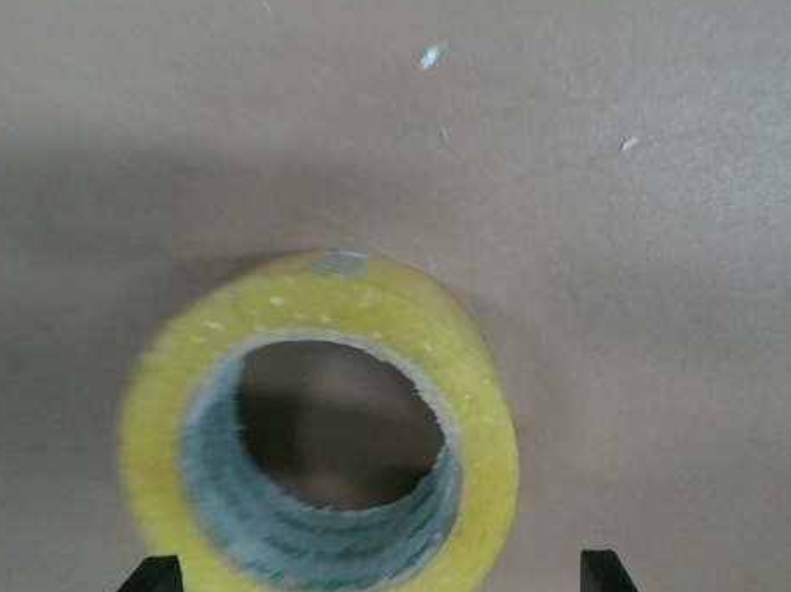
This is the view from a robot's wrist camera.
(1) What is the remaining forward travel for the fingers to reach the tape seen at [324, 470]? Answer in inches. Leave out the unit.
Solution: 2.6
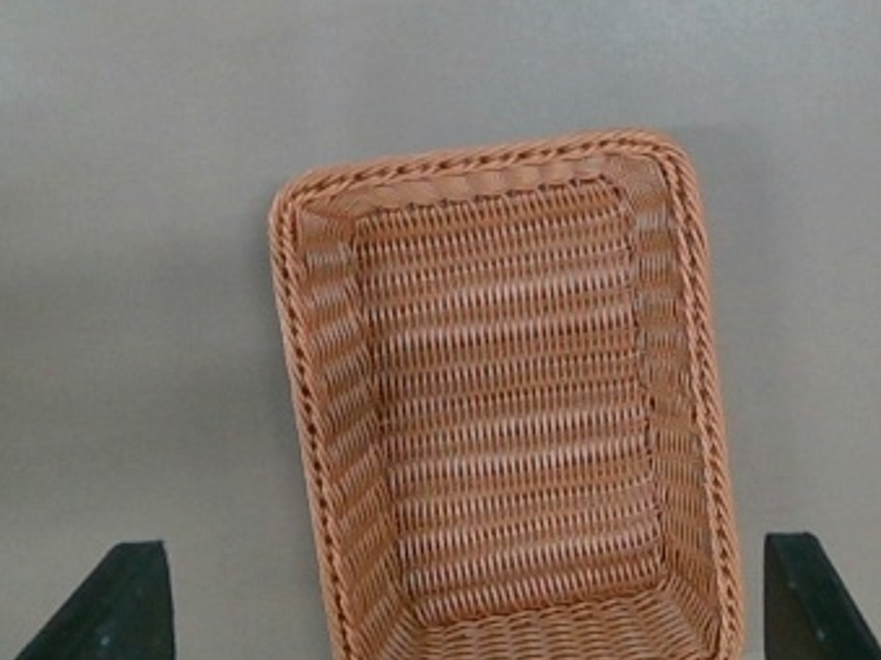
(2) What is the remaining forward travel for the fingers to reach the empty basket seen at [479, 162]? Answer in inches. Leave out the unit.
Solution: 16.4
